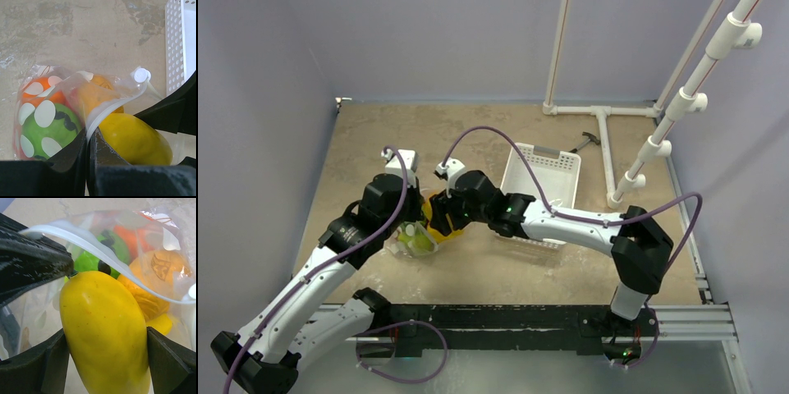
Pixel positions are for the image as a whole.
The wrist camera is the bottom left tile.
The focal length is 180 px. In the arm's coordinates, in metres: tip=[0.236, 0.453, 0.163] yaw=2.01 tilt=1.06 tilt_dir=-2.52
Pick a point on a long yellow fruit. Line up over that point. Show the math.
Long yellow fruit: at (106, 328)
Spot straight below the gripper: (108, 329)
Error right in the picture ≈ 0.014 m
Error up in the picture ≈ -0.001 m
Picture right, in the arm's axes = (cos(yaw), sin(yaw)) = (cos(2.01), sin(2.01)) = (-0.425, 0.905)
Picture up, in the arm's axes = (-sin(yaw), cos(yaw)) = (-0.905, -0.425)
Move = error right × picture right + error up × picture up = 0.014 × (-0.425, 0.905) + (-0.001) × (-0.905, -0.425) = (-0.005, 0.013) m
Target = tip + move = (0.236, 0.453) + (-0.005, 0.013) = (0.231, 0.466) m
Distance to move = √((-0.005)² + 0.013²) = 0.014 m
Already lined up (within 0.02 m)? 0.014 < 0.02, so yes
